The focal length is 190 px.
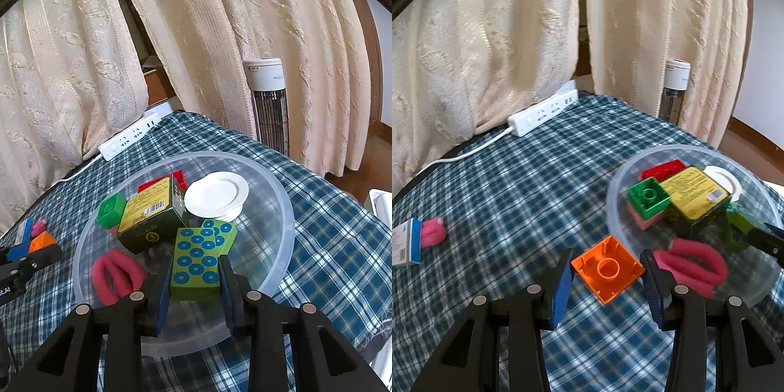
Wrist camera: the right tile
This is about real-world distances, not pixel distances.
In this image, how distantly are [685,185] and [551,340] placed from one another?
7.99 inches

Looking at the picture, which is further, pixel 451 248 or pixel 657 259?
pixel 451 248

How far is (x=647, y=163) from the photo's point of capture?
0.237 metres

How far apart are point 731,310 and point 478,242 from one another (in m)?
0.250

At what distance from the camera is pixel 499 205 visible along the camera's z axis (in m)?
0.238

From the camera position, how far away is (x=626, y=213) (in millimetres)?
211

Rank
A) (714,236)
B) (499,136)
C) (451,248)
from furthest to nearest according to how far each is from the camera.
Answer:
(499,136)
(451,248)
(714,236)

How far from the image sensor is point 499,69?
12.80 inches

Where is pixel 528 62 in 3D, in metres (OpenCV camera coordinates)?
(-0.127, -0.268, 0.293)

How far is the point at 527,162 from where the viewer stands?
0.296 m

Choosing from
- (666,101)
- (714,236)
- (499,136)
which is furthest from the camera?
(666,101)

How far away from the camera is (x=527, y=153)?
0.312 meters

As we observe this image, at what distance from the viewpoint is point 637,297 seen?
0.149 meters

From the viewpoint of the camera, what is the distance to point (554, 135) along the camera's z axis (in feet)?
1.131

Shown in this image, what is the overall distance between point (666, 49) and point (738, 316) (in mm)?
559

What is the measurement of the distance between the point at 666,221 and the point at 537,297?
0.163 m

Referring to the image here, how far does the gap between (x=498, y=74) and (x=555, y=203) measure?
1.159 ft

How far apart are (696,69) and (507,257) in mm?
889

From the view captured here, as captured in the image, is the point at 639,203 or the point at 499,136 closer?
the point at 639,203

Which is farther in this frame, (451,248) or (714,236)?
(451,248)

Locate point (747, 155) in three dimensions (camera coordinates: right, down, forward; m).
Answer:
(1.696, -0.475, 1.453)

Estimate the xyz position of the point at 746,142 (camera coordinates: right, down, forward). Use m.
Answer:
(1.894, -0.685, 1.608)

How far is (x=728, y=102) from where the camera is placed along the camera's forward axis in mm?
914
